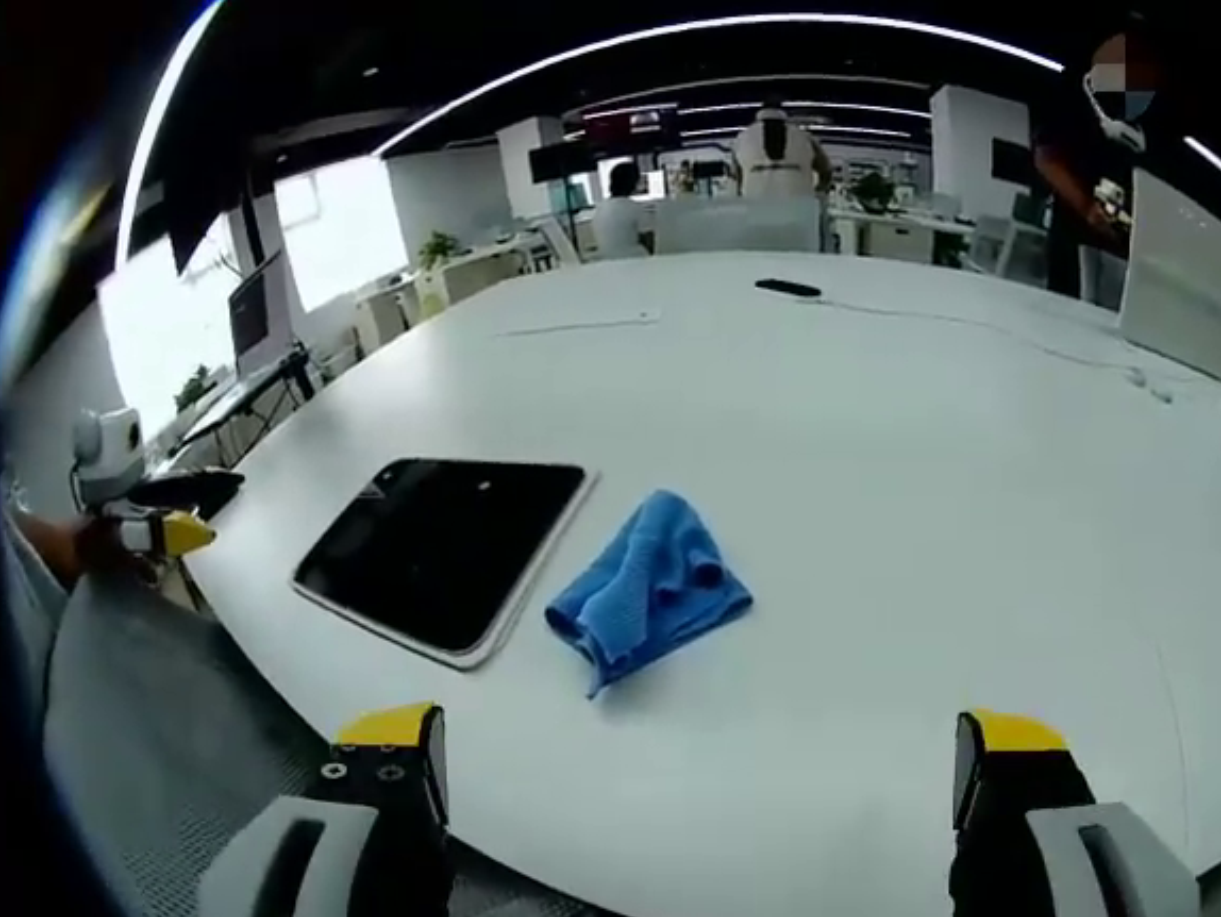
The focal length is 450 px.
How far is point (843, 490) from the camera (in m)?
0.263
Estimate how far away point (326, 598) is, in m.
0.235
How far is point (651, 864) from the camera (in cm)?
12.6
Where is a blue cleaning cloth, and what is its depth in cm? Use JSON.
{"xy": [660, 588], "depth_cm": 20.2}
